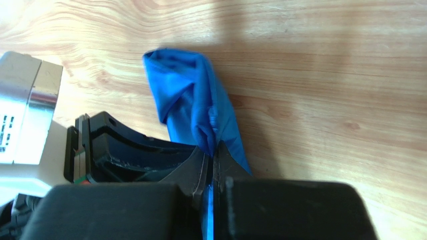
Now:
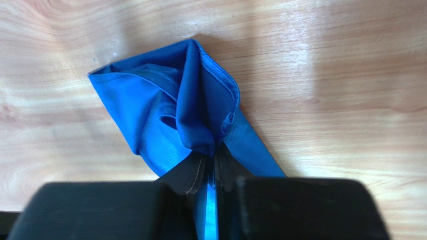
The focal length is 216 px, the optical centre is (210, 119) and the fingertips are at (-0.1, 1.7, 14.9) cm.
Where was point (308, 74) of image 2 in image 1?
[354, 99]
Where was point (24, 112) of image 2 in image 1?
[114, 79]
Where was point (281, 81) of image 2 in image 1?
[325, 99]
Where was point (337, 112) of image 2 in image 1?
[377, 143]
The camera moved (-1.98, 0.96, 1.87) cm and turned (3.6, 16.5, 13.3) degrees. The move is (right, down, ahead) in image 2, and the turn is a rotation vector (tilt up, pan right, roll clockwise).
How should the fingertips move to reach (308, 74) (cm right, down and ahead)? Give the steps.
Match in image 1: (354, 99)
Lens distortion: small
Corrected for the turn = (354, 99) rotated by (-3.6, -16.5, -13.3) degrees = (271, 93)
Disparity in x = 271 − 308 = -37 px
Pixels from centre = 271 − 210 = 61 px
Depth = (focal length × move right − pixels from centre × move ahead) / disparity = (216 × (-1.98) − 61 × 1.87) / (-37) = (-427.68 − 114.07) / (-37) = -541.75 / (-37) = 14.6 cm
Right of the camera = (x − centre x) × depth / focal length = (308 − 210) × 14.6 / 216 = 6.6 cm
Down from the camera = (y − centre y) × depth / focal length = (74 − 119) × 14.6 / 216 = -3.0 cm
Offset = (right, down, depth) − fingertips = (6.6, -3.0, 14.6) − (-0.1, 1.7, 14.9) = (6.7, -4.7, -0.3) cm
Between the fingers? no
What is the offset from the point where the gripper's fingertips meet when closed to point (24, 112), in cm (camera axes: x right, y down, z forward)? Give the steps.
Match in image 1: (114, 79)
Lens distortion: small
Corrected for the turn = (114, 79) rotated by (-3.6, -16.5, -13.3) degrees = (20, 122)
Disparity in y = 122 − 112 = 10 px
Pixels from centre = 122 − 119 = 3 px
Depth = (focal length × move down − pixels from centre × move ahead) / disparity = (216 × 0.96 − 3 × 1.87) / 10 = (207.36 − 5.61) / 10 = 201.75 / 10 = 20.2 cm
Right of the camera ≈ -17.7 cm
Down from the camera ≈ -0.6 cm
Offset = (right, down, depth) − fingertips = (-17.7, -0.6, 20.2) − (-0.1, 1.7, 14.9) = (-17.6, -2.3, 5.3) cm
Between the fingers? no
